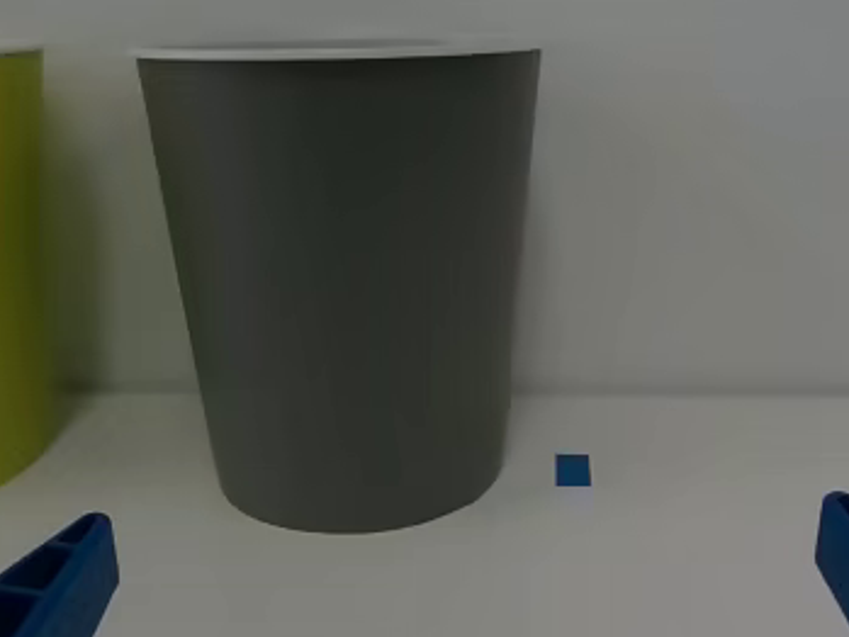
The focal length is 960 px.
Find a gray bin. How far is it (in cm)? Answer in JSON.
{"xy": [344, 290], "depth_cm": 41.5}
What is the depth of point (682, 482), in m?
0.505
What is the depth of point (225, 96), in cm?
38.7
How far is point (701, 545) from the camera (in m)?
0.445
